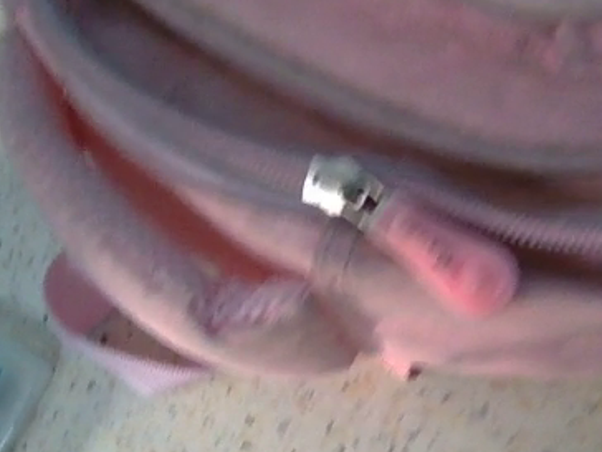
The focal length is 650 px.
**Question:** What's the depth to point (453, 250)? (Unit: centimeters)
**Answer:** It's about 11.9 cm away.

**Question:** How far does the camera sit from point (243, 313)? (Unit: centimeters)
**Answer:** I'd say 13.7 cm.

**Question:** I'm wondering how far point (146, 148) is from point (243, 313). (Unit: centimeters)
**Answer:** Best guess: 4.4 cm.

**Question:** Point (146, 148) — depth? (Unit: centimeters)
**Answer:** Point (146, 148) sits about 15.1 cm away.

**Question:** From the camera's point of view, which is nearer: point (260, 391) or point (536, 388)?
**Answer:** Point (536, 388) is the nearer one.

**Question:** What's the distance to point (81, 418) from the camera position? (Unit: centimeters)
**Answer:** 21.9 cm from the camera.

